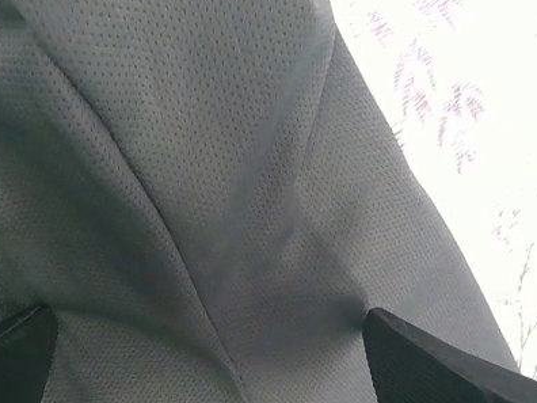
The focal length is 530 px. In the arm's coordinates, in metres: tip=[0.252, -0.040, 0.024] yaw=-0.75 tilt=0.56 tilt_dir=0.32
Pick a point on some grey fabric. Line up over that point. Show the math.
Grey fabric: pixel (128, 132)
Where the gripper would land: (204, 320)
Gap right in the image ≈ -0.019 m
Gap up in the image ≈ 0.054 m
Image right, in the arm's axes = (cos(yaw), sin(yaw)) = (cos(-0.75), sin(-0.75)) = (0.732, -0.682)
Image up, in the arm's axes = (-sin(yaw), cos(yaw)) = (0.682, 0.732)
Move = gap right * image right + gap up * image up = -0.019 * (0.732, -0.682) + 0.054 * (0.682, 0.732) = (0.023, 0.052) m
Goal = tip + move = (0.252, -0.040) + (0.023, 0.052) = (0.275, 0.012) m
Distance to move = sqrt(0.023^2 + 0.052^2) = 0.057 m
Already lined up (within 0.02 m)? 0.057 >= 0.02, so no
